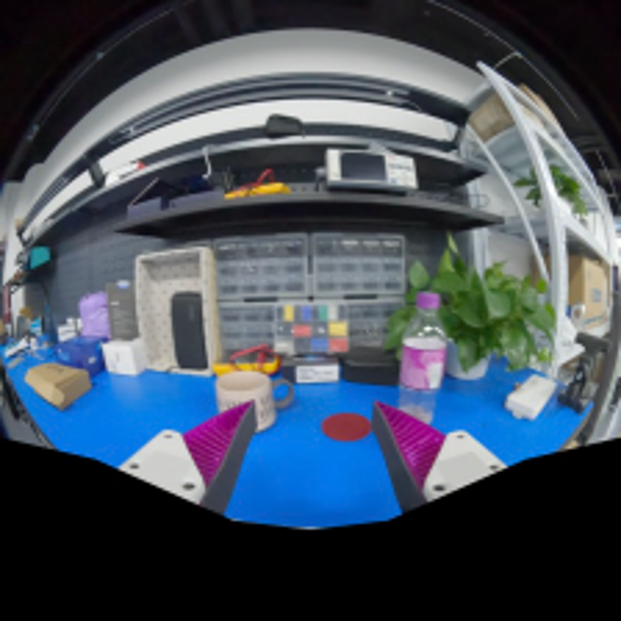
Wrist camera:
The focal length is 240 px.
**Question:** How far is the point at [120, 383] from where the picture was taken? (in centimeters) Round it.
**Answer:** roughly 49 centimeters

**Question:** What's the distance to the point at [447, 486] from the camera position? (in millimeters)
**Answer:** roughly 57 millimeters

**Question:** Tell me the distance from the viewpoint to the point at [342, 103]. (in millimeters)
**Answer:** roughly 711 millimeters

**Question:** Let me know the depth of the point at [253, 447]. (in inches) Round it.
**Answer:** roughly 13 inches

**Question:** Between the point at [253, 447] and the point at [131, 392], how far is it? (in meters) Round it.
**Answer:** roughly 0.39 meters

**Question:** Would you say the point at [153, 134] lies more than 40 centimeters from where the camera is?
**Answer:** yes

